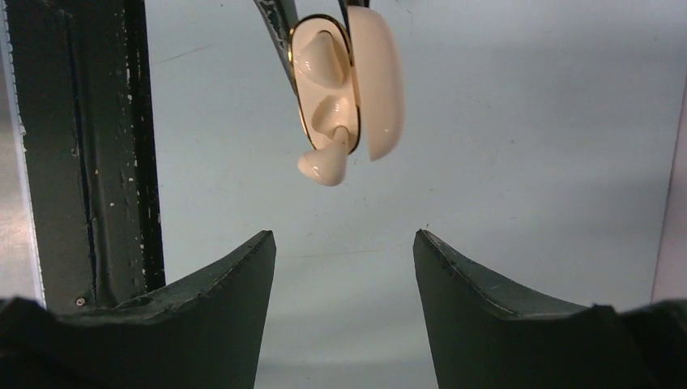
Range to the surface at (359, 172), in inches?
17.6
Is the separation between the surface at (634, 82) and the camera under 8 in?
no
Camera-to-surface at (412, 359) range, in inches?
19.6
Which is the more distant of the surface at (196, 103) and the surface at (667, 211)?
surface at (667, 211)
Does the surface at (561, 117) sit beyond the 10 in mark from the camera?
yes
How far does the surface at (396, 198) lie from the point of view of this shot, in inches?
18.0
